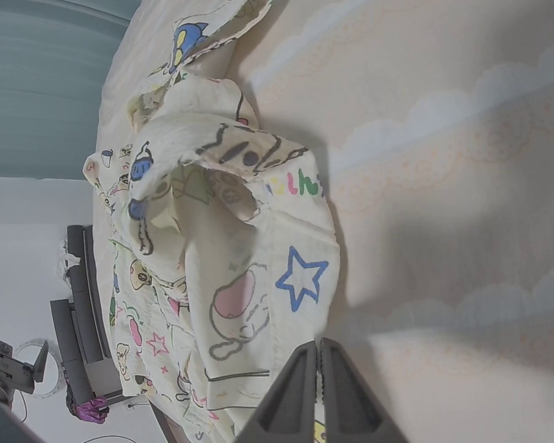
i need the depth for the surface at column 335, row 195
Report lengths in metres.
About 0.097 metres.

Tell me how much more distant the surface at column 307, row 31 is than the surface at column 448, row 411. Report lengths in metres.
About 0.049 metres.

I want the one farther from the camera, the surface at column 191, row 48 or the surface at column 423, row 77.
The surface at column 191, row 48.

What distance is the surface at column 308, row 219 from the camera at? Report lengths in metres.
About 0.095 metres.

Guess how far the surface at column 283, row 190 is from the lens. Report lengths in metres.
About 0.099 metres.

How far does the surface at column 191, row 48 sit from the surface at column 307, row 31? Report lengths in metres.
About 0.073 metres.

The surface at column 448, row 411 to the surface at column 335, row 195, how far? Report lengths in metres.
About 0.106 metres.

